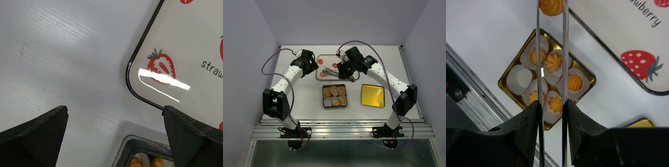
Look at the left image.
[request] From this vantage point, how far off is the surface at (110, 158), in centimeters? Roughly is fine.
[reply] 31 centimeters
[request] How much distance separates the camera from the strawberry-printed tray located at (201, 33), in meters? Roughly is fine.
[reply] 0.29 meters
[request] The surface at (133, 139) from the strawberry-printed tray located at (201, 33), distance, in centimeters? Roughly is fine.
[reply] 21 centimeters
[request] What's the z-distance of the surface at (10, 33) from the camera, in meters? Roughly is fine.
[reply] 0.25 meters
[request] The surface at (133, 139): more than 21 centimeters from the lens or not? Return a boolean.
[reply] true
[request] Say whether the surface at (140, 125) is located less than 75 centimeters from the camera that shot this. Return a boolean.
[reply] true
